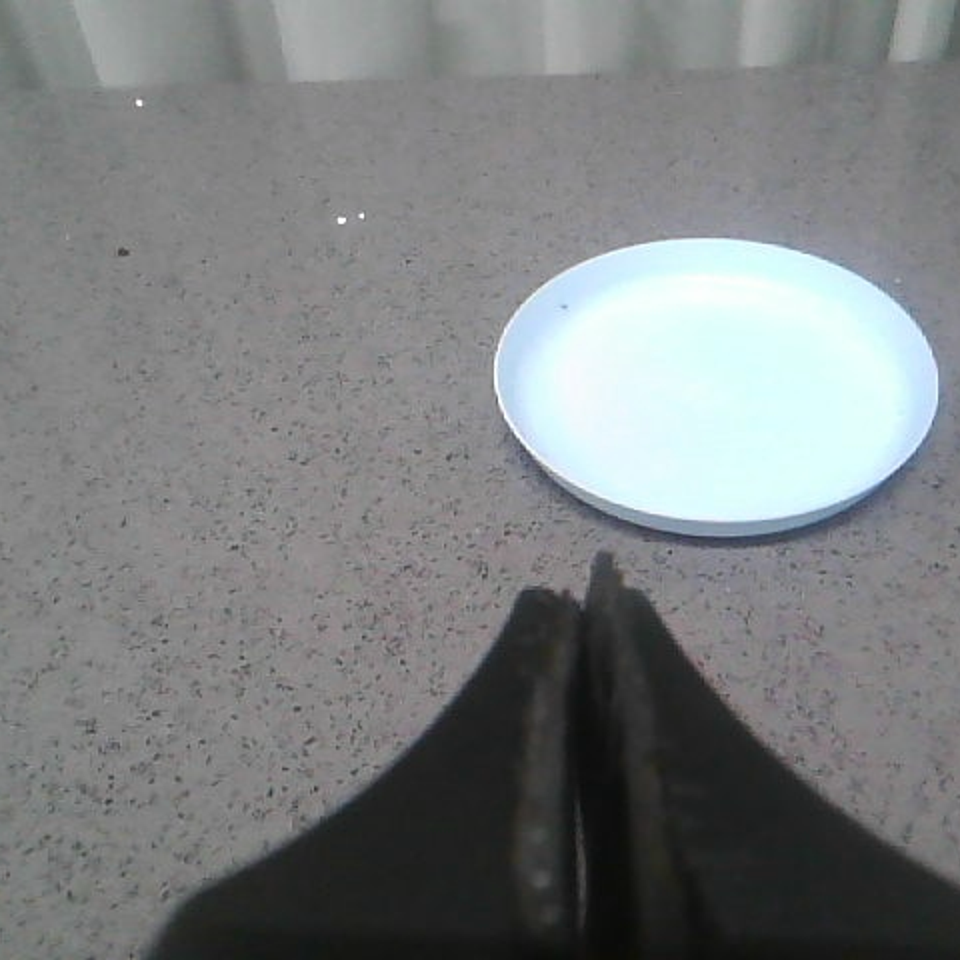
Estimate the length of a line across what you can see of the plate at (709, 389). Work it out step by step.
Real span ~ 18.0 cm
Edges: (495, 387), (937, 387)
Span in pixels = 937 - 495 = 442 px
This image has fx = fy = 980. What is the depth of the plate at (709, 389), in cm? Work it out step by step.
Distance = focal length * real span / span in pixels = 980 * 18.0 / 442 = 39.9 cm
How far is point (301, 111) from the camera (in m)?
0.641
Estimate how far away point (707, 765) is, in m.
0.080
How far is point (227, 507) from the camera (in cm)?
38.5
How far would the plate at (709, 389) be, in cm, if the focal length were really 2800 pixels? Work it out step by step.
Distance = focal length * real span / span in pixels = 2800 * 18.0 / 442 = 114.0 cm
